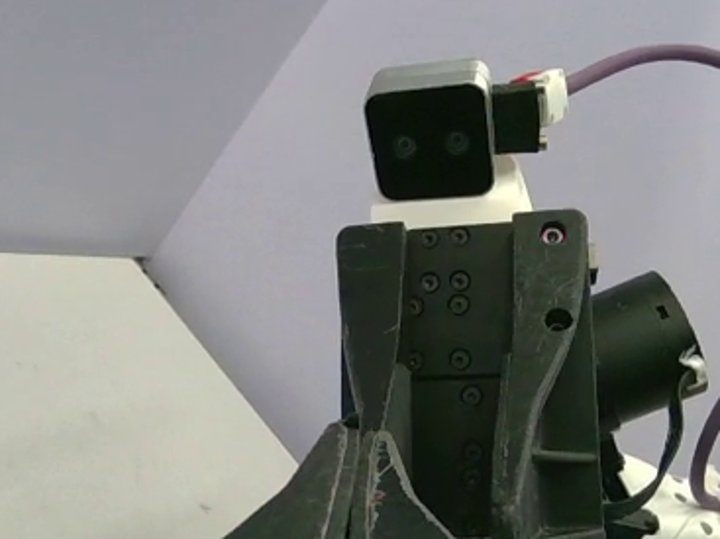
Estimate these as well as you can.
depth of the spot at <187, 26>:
86 cm
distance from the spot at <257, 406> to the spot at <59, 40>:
49 cm
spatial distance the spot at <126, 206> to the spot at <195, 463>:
36 cm
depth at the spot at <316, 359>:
98 cm
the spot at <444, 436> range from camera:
23 cm
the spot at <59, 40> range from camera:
77 cm
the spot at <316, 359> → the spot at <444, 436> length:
76 cm
